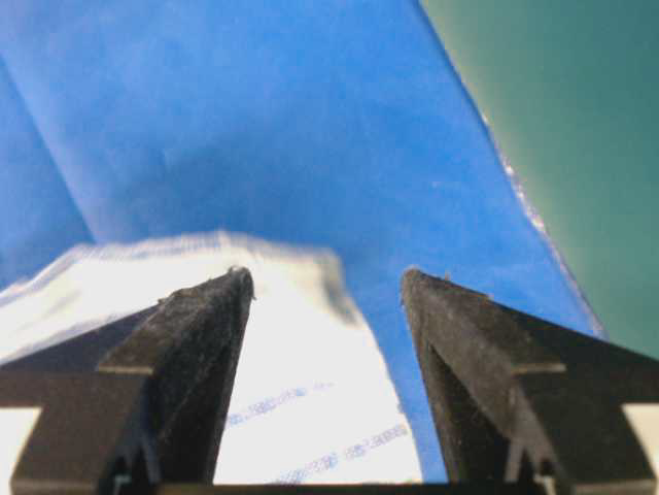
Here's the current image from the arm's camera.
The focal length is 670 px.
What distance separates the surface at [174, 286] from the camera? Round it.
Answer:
Roughly 26 cm
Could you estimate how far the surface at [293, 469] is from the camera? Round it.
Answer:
Roughly 25 cm
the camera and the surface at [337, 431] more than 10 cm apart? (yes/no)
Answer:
Yes
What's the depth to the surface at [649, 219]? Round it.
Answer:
Roughly 30 cm
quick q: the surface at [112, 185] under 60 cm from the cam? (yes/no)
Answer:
Yes
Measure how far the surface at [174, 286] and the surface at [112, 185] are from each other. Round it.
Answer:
Roughly 5 cm
